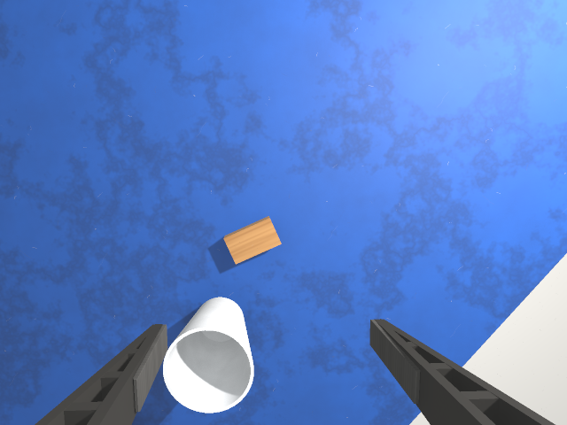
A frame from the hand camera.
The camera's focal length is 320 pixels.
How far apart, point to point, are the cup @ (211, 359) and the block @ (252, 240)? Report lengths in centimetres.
13.7

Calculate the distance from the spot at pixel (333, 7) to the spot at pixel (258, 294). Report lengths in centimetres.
33.0

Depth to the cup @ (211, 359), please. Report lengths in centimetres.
34.9

